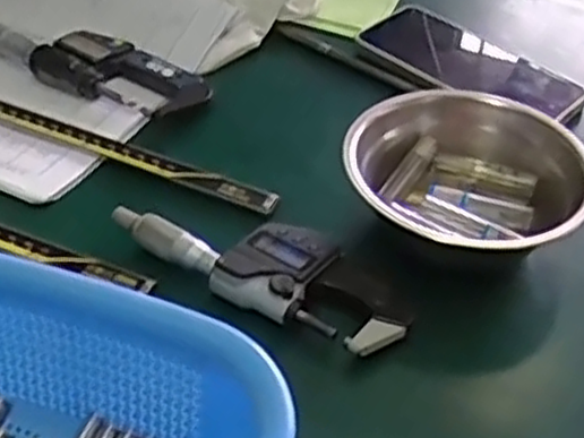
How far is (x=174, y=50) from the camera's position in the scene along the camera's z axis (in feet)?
1.815

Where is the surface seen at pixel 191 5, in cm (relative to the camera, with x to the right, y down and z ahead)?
(-6.6, -14.2, 56.8)

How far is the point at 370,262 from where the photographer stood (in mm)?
432

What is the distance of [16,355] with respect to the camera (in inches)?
13.86

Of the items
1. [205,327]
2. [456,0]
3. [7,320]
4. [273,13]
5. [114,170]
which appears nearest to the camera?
[205,327]

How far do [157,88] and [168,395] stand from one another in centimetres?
25.5

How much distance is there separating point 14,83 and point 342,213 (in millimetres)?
228

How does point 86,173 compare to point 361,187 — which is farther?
point 86,173

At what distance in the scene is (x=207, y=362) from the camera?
31.4 cm

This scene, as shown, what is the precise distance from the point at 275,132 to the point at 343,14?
147 mm

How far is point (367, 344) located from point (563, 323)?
4.44 inches

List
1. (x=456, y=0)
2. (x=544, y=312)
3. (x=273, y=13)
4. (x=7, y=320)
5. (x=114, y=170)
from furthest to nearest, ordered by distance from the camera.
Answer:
(x=456, y=0)
(x=273, y=13)
(x=114, y=170)
(x=544, y=312)
(x=7, y=320)

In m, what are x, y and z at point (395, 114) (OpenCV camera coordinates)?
(0.057, -0.057, 0.465)

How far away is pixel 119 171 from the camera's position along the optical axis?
1.580 feet

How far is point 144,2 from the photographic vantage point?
1.898 feet

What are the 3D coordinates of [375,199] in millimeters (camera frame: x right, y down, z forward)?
(40, -9, 412)

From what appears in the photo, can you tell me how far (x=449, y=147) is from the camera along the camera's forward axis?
1.581 feet

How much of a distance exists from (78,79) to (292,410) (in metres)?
0.307

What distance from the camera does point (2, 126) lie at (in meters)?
0.505

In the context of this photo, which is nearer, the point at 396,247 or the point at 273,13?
the point at 396,247

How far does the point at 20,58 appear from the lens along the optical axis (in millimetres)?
543

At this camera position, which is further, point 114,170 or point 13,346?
point 114,170

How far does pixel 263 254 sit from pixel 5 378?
13.0 cm
